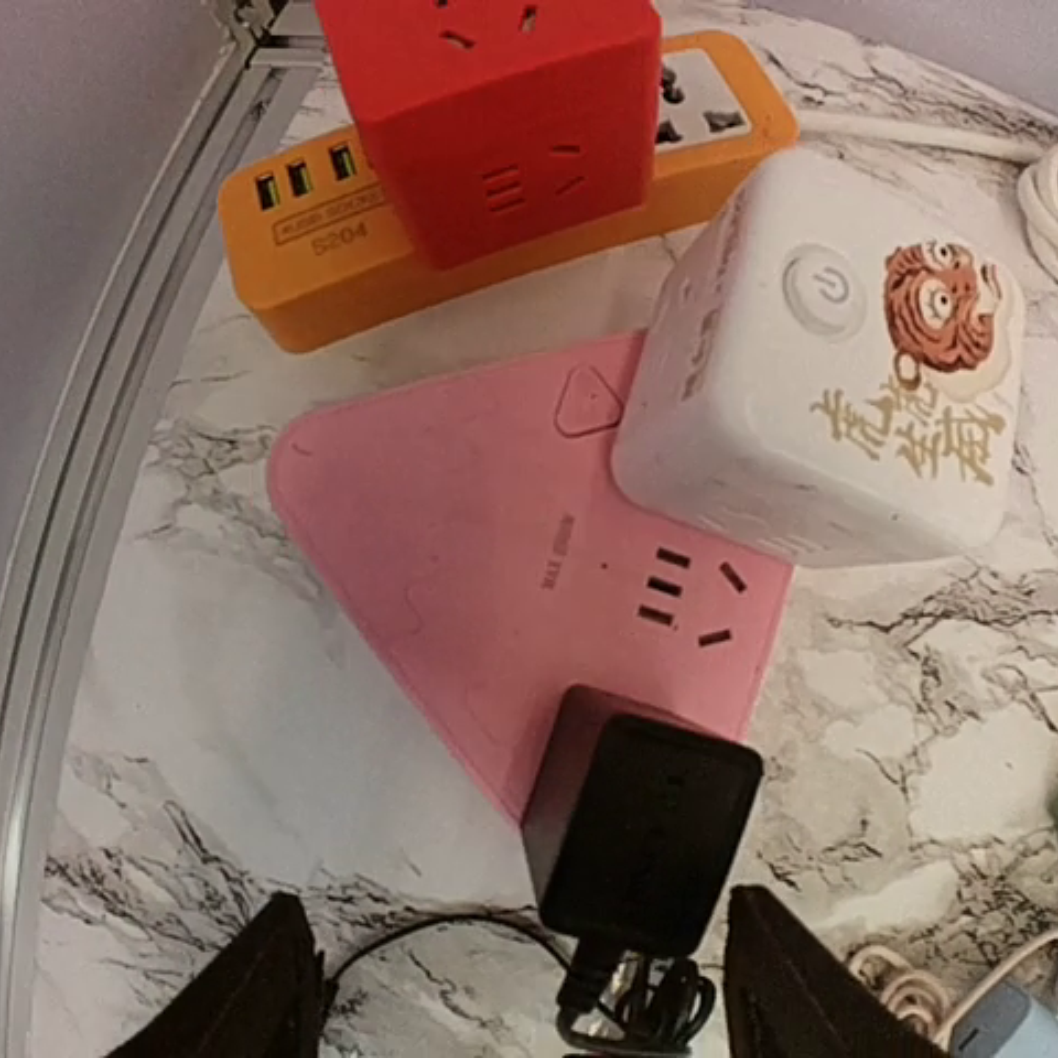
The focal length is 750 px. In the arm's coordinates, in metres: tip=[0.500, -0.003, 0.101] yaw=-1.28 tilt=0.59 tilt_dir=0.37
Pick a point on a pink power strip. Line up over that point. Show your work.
Pink power strip: pixel (459, 508)
Spot straight below the gripper: (524, 914)
Offset right in the picture ≈ -0.015 m
Offset up in the picture ≈ 0.069 m
Picture right, in the arm's axes = (cos(yaw), sin(yaw)) = (cos(-1.28), sin(-1.28)) = (0.287, -0.958)
Picture up, in the arm's axes = (-sin(yaw), cos(yaw)) = (0.958, 0.287)
Move = offset right * picture right + offset up * picture up = -0.015 * (0.287, -0.958) + 0.069 * (0.958, 0.287) = (0.062, 0.034) m
Goal = tip + move = (0.500, -0.003) + (0.062, 0.034) = (0.562, 0.031) m
Length of the move = sqrt(0.062^2 + 0.034^2) = 0.071 m
Already lined up (within 0.02 m)? 0.071 >= 0.02, so no
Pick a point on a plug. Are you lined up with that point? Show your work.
Plug: pixel (1008, 1026)
Spot straight below the gripper: (524, 914)
Offset right in the picture ≈ 0.127 m
Offset up in the picture ≈ -0.070 m
Picture right, in the arm's axes = (cos(yaw), sin(yaw)) = (cos(-1.28), sin(-1.28)) = (0.287, -0.958)
Picture up, in the arm's axes = (-sin(yaw), cos(yaw)) = (0.958, 0.287)
Move = offset right * picture right + offset up * picture up = 0.127 * (0.287, -0.958) + (-0.070) * (0.958, 0.287) = (-0.031, -0.142) m
Goal = tip + move = (0.500, -0.003) + (-0.031, -0.142) = (0.469, -0.145) m
Length of the move = sqrt((-0.031)^2 + (-0.142)^2) = 0.145 m
Lined up (within 0.02 m)? 0.145 >= 0.02, so no
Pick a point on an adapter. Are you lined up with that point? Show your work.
Adapter: pixel (327, 265)
Spot straight below the gripper: (524, 914)
Offset right in the picture ≈ -0.050 m
Offset up in the picture ≈ 0.135 m
Picture right, in the arm's axes = (cos(yaw), sin(yaw)) = (cos(-1.28), sin(-1.28)) = (0.287, -0.958)
Picture up, in the arm's axes = (-sin(yaw), cos(yaw)) = (0.958, 0.287)
Move = offset right * picture right + offset up * picture up = -0.050 * (0.287, -0.958) + 0.135 * (0.958, 0.287) = (0.115, 0.087) m
Goal = tip + move = (0.500, -0.003) + (0.115, 0.087) = (0.615, 0.084) m
Length of the move = sqrt(0.115^2 + 0.087^2) = 0.144 m
Lined up (within 0.02 m)? 0.144 >= 0.02, so no
